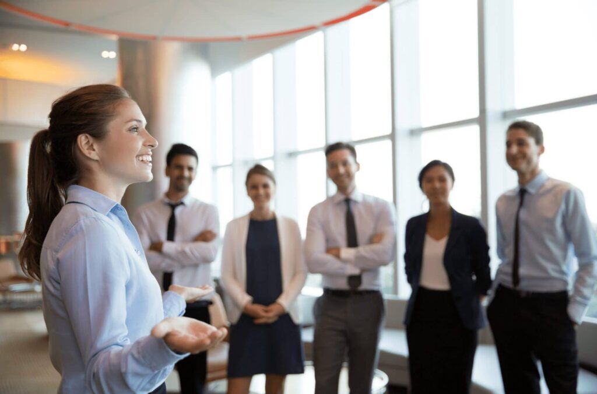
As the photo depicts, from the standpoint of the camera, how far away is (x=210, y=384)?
14.1ft

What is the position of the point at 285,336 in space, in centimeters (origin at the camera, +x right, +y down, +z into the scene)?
(-8, 93, 362)

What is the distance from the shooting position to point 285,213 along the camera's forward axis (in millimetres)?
8469

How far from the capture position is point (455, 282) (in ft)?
10.7

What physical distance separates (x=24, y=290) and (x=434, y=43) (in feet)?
15.7

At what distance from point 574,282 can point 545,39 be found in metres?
2.83

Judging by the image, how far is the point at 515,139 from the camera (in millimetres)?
3279

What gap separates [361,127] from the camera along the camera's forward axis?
7.05 metres

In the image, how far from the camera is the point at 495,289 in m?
3.40

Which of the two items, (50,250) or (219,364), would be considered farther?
(219,364)

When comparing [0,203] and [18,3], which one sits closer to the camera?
[18,3]

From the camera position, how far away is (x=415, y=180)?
6.34 metres

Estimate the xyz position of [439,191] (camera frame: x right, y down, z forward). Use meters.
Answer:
(0.90, -0.04, 3.49)

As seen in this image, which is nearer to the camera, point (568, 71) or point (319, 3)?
point (319, 3)

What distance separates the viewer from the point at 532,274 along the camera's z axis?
316cm

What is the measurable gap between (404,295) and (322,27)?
422cm

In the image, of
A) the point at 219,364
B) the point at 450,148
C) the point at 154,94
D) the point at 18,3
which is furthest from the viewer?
the point at 154,94

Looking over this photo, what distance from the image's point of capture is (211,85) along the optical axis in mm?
8883

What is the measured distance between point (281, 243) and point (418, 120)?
3.24 m

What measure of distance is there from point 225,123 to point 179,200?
5989 mm

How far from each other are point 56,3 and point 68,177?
3.82 ft

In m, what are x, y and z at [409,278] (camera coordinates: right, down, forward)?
(0.73, 0.53, 3.56)

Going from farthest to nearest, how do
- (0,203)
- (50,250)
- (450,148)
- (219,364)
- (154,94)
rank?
(154,94) > (450,148) > (219,364) > (0,203) > (50,250)
